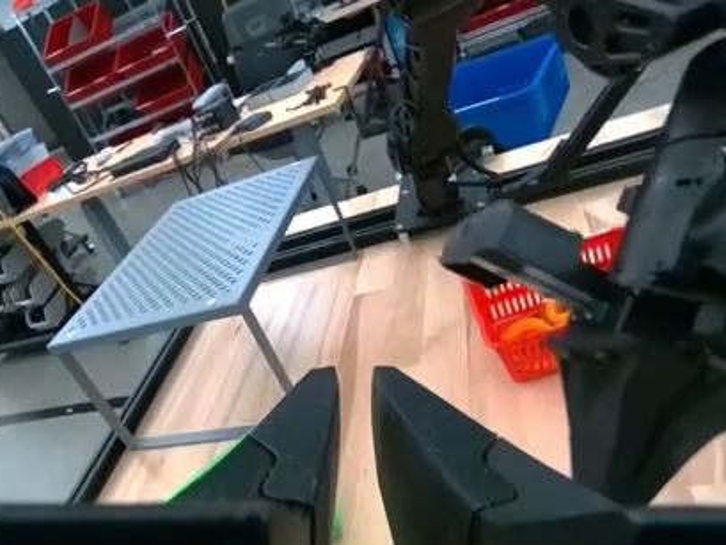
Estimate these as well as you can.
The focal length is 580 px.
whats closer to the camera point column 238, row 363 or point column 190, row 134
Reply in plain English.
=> Point column 238, row 363 is closer.
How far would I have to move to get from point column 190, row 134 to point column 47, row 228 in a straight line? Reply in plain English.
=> Straight line: 121 cm.
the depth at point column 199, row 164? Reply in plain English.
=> Roughly 205 cm.
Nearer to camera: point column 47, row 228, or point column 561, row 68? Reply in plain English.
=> It looks like point column 561, row 68 is nearer.
